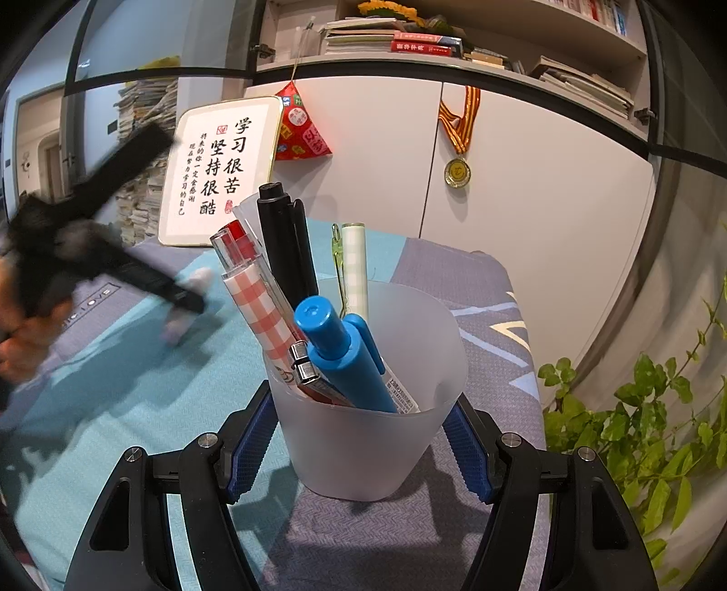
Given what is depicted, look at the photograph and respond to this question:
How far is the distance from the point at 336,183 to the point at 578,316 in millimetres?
675

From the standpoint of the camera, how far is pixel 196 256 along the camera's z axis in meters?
0.33

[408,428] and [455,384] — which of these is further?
[455,384]

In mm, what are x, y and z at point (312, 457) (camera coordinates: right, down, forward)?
(-18, 55, 94)

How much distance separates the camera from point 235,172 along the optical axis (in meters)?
0.34

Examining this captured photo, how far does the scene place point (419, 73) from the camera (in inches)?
16.64

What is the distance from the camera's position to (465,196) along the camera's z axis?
52.5 cm

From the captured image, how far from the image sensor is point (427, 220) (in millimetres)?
583

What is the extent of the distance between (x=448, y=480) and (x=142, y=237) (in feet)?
5.16

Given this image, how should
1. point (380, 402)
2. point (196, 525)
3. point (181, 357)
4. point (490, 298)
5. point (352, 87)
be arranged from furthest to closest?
point (352, 87) → point (490, 298) → point (181, 357) → point (380, 402) → point (196, 525)

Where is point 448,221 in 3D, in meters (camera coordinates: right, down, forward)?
(0.189, -0.195, 0.567)

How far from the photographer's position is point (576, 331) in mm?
564

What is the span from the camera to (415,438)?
84 millimetres

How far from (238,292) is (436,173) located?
0.57 metres

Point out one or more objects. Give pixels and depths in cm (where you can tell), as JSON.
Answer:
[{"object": "frosted plastic pen cup", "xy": [368, 432], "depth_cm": 7.6}, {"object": "green plant", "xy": [645, 432]}, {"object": "black pen", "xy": [286, 246], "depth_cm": 7.7}, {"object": "red-checked pen", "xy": [259, 300], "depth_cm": 7.1}, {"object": "blue marker", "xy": [346, 355], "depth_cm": 5.6}, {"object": "green-checked pen", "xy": [355, 268], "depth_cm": 11.0}]

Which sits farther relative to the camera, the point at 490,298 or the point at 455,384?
the point at 490,298

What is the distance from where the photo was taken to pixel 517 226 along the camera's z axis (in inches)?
20.14

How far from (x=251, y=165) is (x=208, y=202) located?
8.2 centimetres
